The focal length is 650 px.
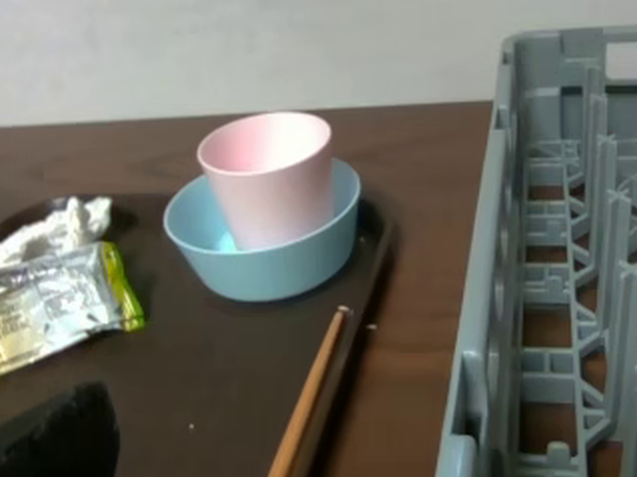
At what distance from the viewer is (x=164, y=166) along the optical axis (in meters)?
0.582

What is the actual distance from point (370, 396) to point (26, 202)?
0.377 m

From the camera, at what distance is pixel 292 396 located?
12.85 inches

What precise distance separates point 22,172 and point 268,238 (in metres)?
0.347

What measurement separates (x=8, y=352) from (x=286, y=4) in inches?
14.45

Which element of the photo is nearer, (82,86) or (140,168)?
(140,168)

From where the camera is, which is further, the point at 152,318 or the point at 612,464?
the point at 152,318

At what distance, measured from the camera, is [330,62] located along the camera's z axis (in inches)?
23.90

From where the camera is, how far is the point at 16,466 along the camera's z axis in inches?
3.19

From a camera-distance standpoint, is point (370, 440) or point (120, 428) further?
point (120, 428)

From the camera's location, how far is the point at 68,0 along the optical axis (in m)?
0.636

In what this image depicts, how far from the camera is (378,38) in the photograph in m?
0.583

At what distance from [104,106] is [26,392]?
1.293 ft

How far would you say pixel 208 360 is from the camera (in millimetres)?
362

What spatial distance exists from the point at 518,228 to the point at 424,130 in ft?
0.785

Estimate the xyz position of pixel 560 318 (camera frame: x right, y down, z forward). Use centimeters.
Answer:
(12.3, 4.1, 31.9)

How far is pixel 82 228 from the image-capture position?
45.0 centimetres

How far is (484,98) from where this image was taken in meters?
0.587

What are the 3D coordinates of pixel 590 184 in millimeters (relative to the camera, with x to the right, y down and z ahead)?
(161, -32, 365)

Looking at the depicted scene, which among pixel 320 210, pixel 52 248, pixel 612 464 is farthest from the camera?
pixel 52 248

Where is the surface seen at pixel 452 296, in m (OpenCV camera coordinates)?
(0.077, 0.033, 0.369)

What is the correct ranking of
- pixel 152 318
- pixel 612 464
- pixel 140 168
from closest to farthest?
pixel 612 464 < pixel 152 318 < pixel 140 168

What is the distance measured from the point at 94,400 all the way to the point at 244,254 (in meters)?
0.264
